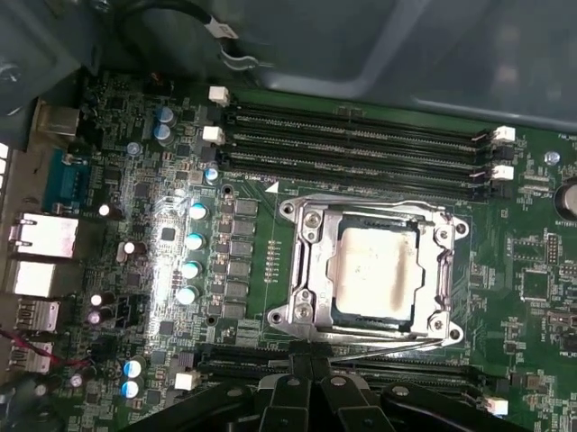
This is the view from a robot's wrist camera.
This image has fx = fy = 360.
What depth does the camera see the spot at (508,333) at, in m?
Around 0.192 m.
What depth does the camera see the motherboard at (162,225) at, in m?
Around 0.183 m.
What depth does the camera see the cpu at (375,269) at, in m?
Around 0.181 m.
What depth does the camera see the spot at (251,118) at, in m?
Around 0.190 m.
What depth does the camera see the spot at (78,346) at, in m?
Around 0.173 m.
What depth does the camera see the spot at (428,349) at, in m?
Around 0.187 m.
